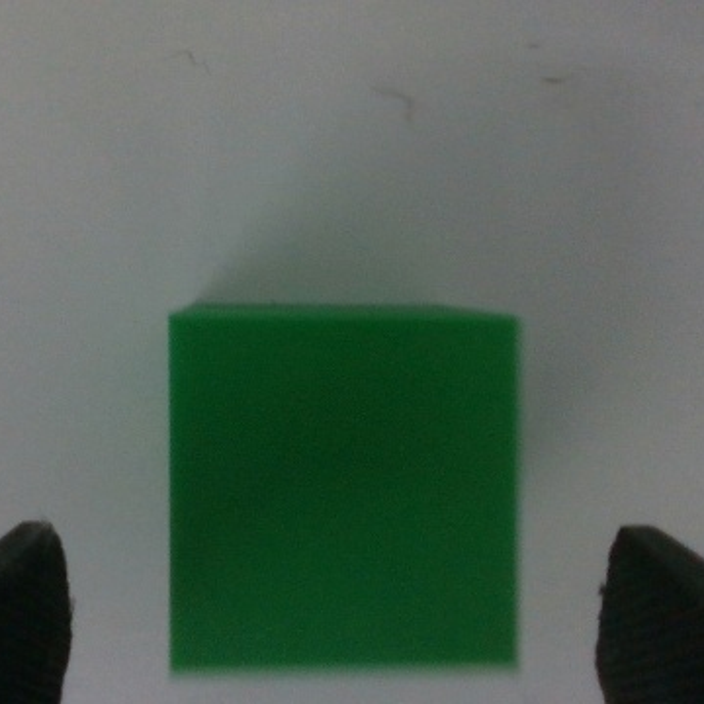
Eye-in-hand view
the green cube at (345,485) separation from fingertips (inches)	0.8
